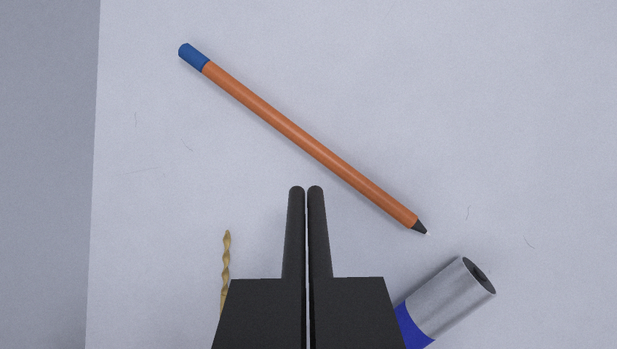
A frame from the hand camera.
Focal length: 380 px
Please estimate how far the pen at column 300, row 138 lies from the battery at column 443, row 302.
About 3.6 inches

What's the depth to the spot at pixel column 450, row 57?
About 6.0 inches

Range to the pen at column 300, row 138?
About 6.5 inches

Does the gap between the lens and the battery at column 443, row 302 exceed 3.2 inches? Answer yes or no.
Yes

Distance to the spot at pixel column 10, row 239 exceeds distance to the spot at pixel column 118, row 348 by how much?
About 39.4 inches

